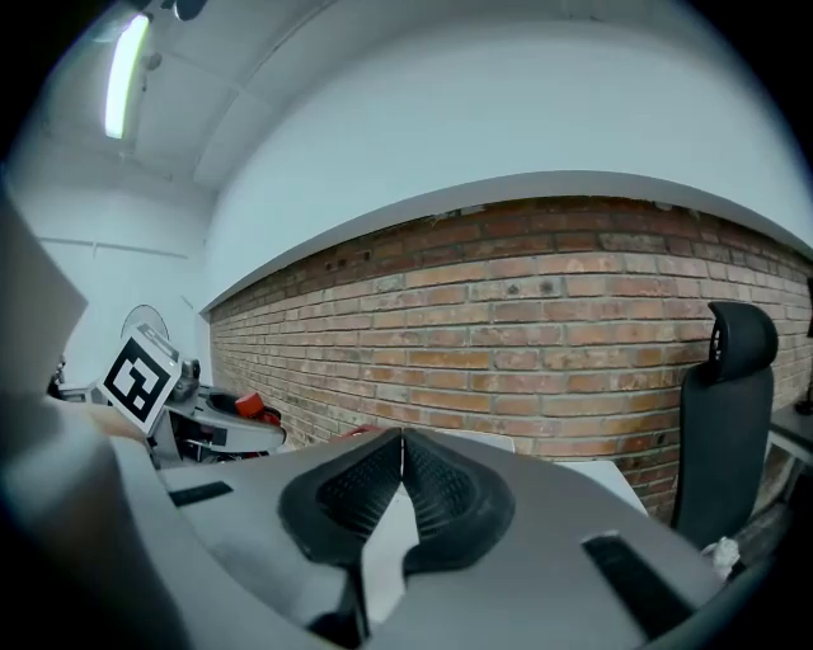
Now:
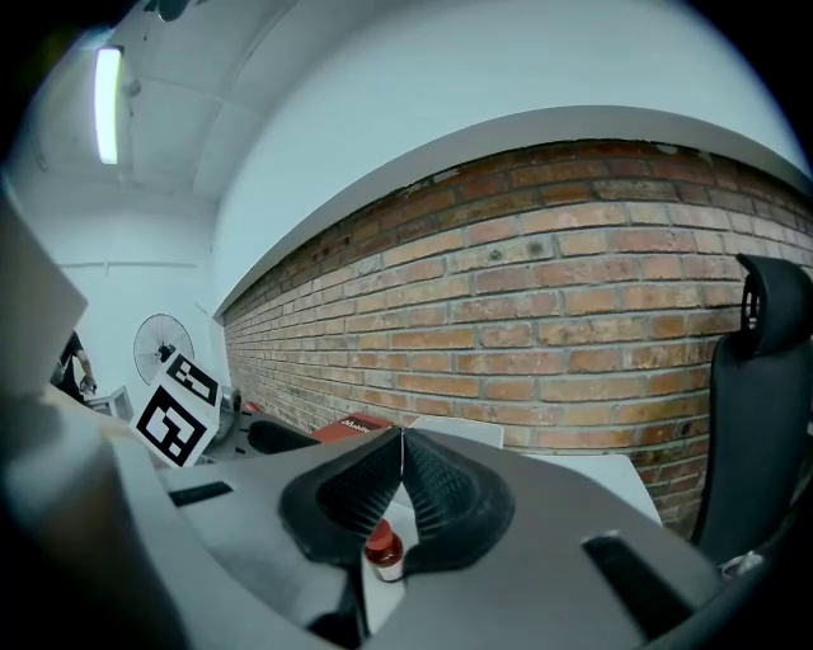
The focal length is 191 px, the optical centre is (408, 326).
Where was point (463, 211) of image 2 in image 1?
[486, 246]
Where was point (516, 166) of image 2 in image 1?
[536, 212]
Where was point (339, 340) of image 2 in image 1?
[351, 353]
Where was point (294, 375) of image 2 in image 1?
[293, 383]
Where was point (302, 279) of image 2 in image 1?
[312, 287]
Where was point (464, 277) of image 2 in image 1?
[483, 306]
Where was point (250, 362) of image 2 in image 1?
[240, 365]
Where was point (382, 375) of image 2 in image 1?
[397, 389]
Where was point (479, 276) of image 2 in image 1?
[497, 306]
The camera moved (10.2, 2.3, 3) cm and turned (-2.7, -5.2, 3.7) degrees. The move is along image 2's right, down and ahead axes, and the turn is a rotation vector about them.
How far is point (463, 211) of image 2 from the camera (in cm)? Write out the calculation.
Same point in image 1: (486, 246)
Lens distortion: too large to triangulate
Depth by eye ~ 39.5 cm
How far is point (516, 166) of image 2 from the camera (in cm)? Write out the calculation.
Same point in image 1: (536, 212)
Lens distortion: too large to triangulate
Depth by eye ~ 31.9 cm
